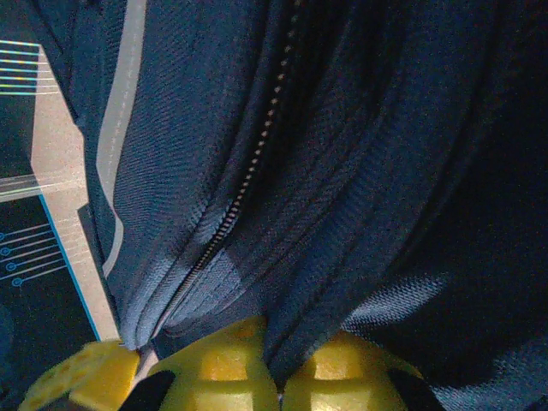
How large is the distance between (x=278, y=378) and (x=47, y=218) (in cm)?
91.6

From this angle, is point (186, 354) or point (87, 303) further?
point (87, 303)

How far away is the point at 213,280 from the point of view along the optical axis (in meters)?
0.108

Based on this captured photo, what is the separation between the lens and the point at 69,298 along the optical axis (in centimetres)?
76.5

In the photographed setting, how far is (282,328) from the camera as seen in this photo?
0.258 feet

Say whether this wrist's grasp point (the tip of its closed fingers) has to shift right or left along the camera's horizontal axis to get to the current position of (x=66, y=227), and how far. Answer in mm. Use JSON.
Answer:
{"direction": "left", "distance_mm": 410}

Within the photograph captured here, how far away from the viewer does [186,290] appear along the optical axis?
11.7cm

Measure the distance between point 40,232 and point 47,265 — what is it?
0.081 meters

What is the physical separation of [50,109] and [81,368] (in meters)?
0.464

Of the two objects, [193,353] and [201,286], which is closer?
[193,353]

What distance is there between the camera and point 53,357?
2.326 feet

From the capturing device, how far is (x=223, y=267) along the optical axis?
10.3 centimetres

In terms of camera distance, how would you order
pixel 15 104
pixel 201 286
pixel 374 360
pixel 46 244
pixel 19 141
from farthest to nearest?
pixel 46 244
pixel 19 141
pixel 15 104
pixel 201 286
pixel 374 360

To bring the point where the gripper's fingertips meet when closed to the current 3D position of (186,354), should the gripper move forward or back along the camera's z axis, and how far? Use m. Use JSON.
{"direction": "back", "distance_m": 0.024}

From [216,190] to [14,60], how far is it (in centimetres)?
57.8

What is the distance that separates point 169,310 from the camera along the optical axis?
129 millimetres

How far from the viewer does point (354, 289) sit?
0.068 meters

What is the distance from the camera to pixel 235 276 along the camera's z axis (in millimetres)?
101

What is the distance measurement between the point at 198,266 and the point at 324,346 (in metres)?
0.051

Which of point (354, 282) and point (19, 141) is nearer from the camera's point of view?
point (354, 282)

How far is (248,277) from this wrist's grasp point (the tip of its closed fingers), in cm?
1.8

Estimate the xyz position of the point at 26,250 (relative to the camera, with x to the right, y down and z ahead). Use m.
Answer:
(-0.563, 0.094, 0.752)

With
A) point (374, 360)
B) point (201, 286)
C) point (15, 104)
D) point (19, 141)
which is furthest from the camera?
point (19, 141)

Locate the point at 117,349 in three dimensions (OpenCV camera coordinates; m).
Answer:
(-0.100, 0.089, 0.211)

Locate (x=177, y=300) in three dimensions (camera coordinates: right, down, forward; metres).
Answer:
(-0.036, 0.033, 0.123)

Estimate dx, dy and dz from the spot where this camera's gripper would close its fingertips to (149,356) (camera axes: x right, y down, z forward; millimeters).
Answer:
(-82, 60, 119)

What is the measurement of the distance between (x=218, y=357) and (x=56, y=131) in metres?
0.594
